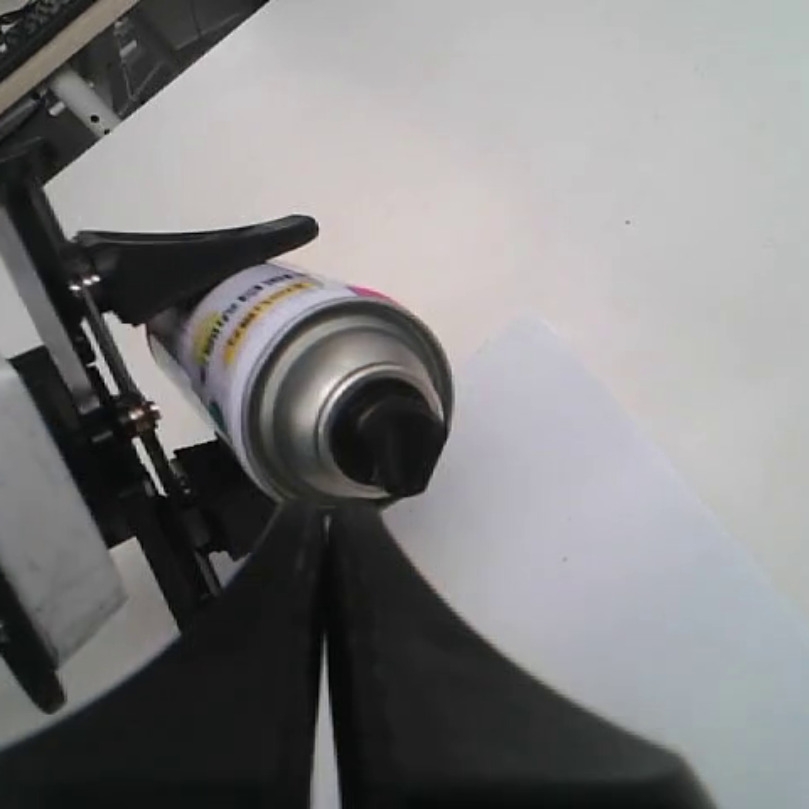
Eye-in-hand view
Along the gripper's pointing direction, how far is the fingertip plane from the silver can?
Answer:
roughly 9.5 centimetres
how far to strafe and how far to raise or lower to aim at the silver can
Answer:
left 0.8 centimetres, then up 0.9 centimetres
